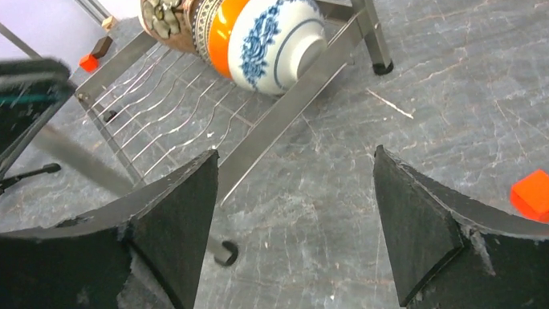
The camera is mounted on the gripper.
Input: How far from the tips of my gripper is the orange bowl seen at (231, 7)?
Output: 22.3 cm
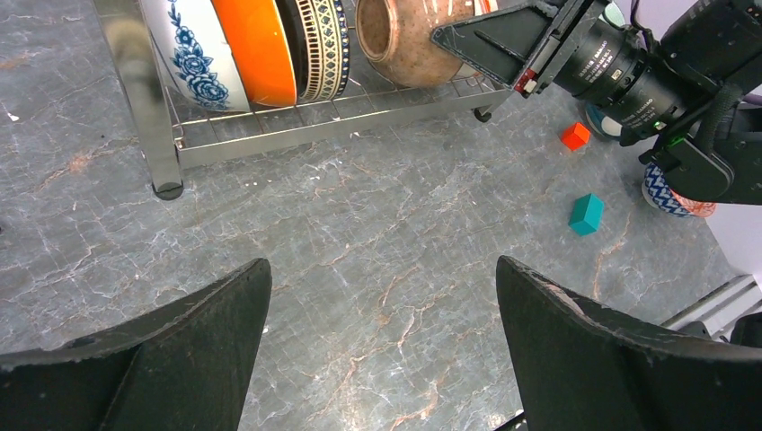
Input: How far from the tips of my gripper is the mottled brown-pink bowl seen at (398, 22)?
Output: 25.6 cm
